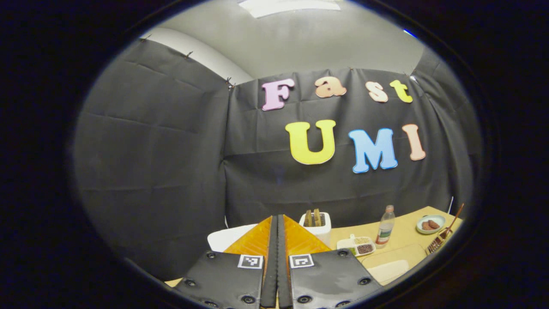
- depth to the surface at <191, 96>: 86 centimeters
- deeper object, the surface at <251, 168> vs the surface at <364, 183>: the surface at <251, 168>
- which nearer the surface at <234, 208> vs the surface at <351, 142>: the surface at <351, 142>
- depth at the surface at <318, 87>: 98 centimeters
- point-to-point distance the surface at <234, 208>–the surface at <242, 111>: 98 centimeters
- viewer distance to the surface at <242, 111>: 120 centimeters
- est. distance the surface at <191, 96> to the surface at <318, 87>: 106 centimeters
